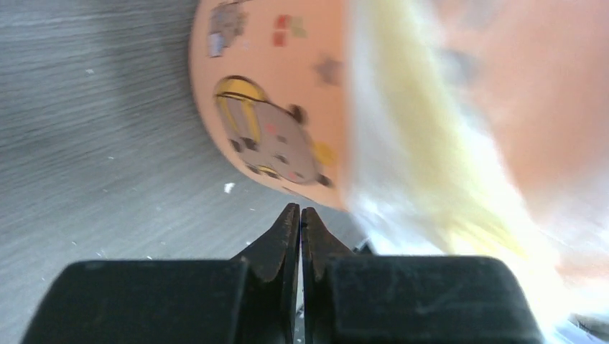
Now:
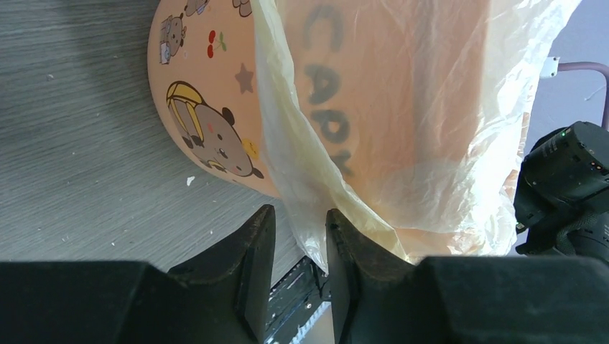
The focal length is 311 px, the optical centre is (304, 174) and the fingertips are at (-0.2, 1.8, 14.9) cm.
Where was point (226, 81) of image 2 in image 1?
[299, 73]
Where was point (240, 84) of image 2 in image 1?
[321, 76]
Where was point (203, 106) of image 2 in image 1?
[264, 104]
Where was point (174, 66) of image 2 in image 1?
[228, 58]
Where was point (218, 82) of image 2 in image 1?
[288, 75]
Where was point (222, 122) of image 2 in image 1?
[289, 122]
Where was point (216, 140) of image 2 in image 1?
[276, 143]
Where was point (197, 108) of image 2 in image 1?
[256, 106]
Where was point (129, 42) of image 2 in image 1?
[172, 35]
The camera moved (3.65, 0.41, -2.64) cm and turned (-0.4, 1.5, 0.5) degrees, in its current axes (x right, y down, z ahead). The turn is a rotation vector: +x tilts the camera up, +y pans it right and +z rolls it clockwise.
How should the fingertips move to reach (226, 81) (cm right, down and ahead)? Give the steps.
Same point in image 1: (299, 73)
Lens distortion: small
Without the rotation = (299, 73) rotated by (0.4, -1.5, -0.5) degrees = (290, 71)
Shift in x = 290 − 226 = 64 px
Pixels from centre = 290 − 304 = -14 px
Depth = (focal length × move right − pixels from centre × move ahead) ÷ shift = (311 × 3.65 − (-14) × (-2.64)) ÷ 64 = (1135.15 − 36.96) ÷ 64 = 1098.19 ÷ 64 = 17.2 cm
Right of the camera = (x − centre x) × depth ÷ focal length = (226 − 304) × 17.2 ÷ 311 = -4.3 cm
Down from the camera = (y − centre y) × depth ÷ focal length = (81 − 174) × 17.2 ÷ 311 = -5.1 cm
Offset = (right, down, depth) − fingertips = (-4.3, -5.1, 17.2) − (-0.2, 1.8, 14.9) = (-4.1, -6.9, 2.3) cm
Would closing now pinch that exact spot? no
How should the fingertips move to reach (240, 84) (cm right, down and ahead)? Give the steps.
Same point in image 1: (321, 76)
Lens distortion: small
Without the rotation = (321, 76) rotated by (0.4, -1.5, -0.5) degrees = (312, 74)
Shift in x = 312 − 240 = 72 px
Pixels from centre = 312 − 304 = 8 px
Depth = (focal length × move right − pixels from centre × move ahead) ÷ shift = (311 × 3.65 − 8 × (-2.64)) ÷ 72 = (1135.15 − (-21.12)) ÷ 72 = 1156.27 ÷ 72 = 16.1 cm
Right of the camera = (x − centre x) × depth ÷ focal length = (240 − 304) × 16.1 ÷ 311 = -3.3 cm
Down from the camera = (y − centre y) × depth ÷ focal length = (84 − 174) × 16.1 ÷ 311 = -4.7 cm
Offset = (right, down, depth) − fingertips = (-3.3, -4.7, 16.1) − (-0.2, 1.8, 14.9) = (-3.1, -6.5, 1.2) cm
Would closing now pinch that exact spot? no
